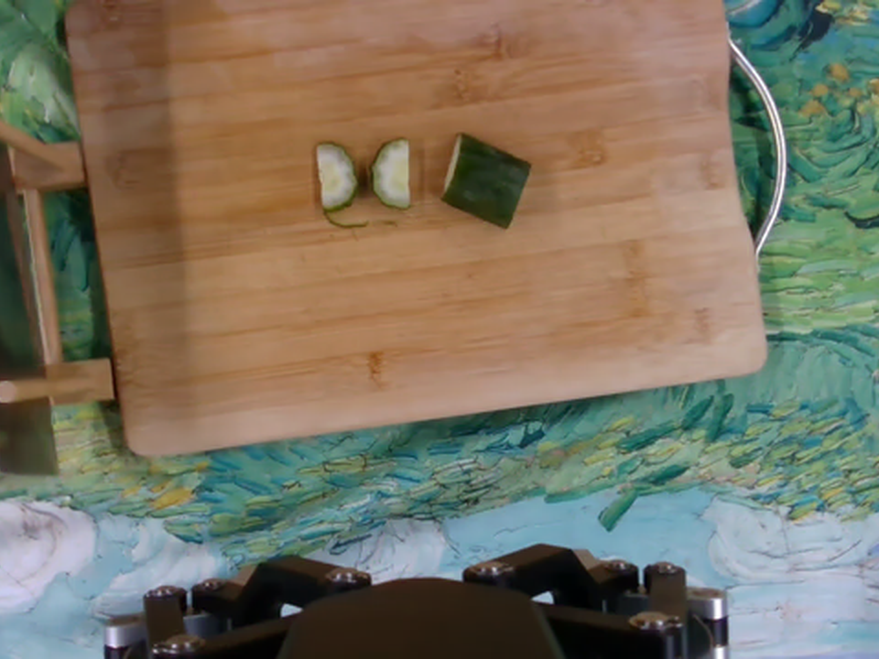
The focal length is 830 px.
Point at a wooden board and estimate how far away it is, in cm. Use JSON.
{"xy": [301, 328], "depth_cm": 43.0}
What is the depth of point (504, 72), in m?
0.430
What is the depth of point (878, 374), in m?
0.452
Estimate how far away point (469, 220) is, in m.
0.431
